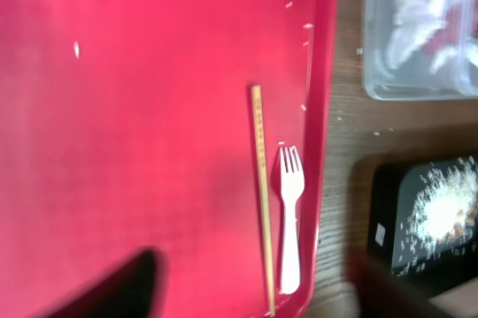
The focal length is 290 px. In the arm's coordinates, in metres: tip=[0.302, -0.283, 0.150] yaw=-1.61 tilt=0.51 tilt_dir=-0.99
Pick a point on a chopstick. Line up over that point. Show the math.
Chopstick: at (262, 194)
Spot straight below the gripper: (175, 171)
Offset right in the image ≈ 0.077 m
Offset up in the image ≈ -0.027 m
Image right, in the arm's axes = (cos(yaw), sin(yaw)) = (cos(-1.61), sin(-1.61)) = (-0.039, -0.999)
Image up, in the arm's axes = (-sin(yaw), cos(yaw)) = (0.999, -0.039)
Move = offset right × image right + offset up × image up = 0.077 × (-0.039, -0.999) + (-0.027) × (0.999, -0.039) = (-0.030, -0.076) m
New position = tip + move = (0.302, -0.283) + (-0.030, -0.076) = (0.272, -0.359) m
Distance to move = √((-0.030)² + (-0.076)²) = 0.082 m
Lined up before moving (within 0.02 m)? 0.082 ≥ 0.02, so no
